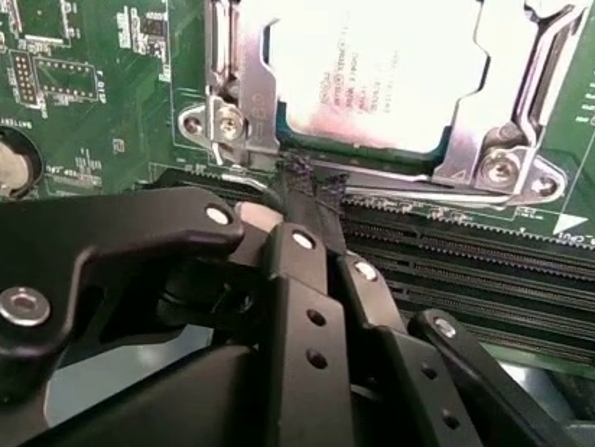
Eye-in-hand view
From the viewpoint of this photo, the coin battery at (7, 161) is 18 centimeters away.
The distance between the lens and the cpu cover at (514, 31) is 12 centimeters.
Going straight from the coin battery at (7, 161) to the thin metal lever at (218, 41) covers 9 centimeters.
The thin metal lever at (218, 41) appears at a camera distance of 14 centimeters.
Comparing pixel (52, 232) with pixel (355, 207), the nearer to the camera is pixel (52, 232).
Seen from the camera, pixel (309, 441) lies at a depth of 7 centimeters.
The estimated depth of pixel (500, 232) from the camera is 16 centimeters.
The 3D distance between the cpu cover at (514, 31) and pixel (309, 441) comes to 10 centimeters.
